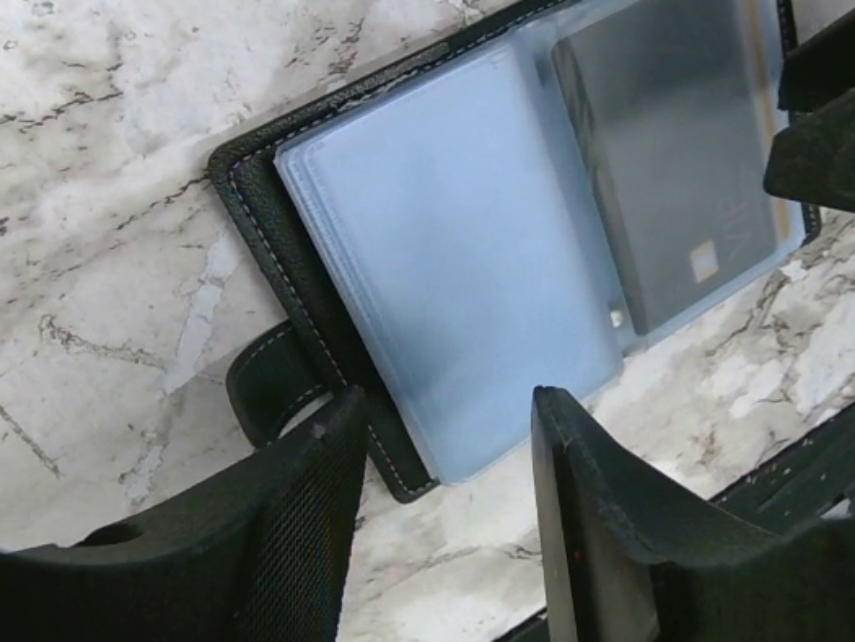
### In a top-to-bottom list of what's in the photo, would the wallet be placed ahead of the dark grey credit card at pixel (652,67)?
No

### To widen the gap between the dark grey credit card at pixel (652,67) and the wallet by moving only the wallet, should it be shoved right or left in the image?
Left

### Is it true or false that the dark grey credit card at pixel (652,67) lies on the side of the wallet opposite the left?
True

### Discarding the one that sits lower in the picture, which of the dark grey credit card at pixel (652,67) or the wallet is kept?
The dark grey credit card

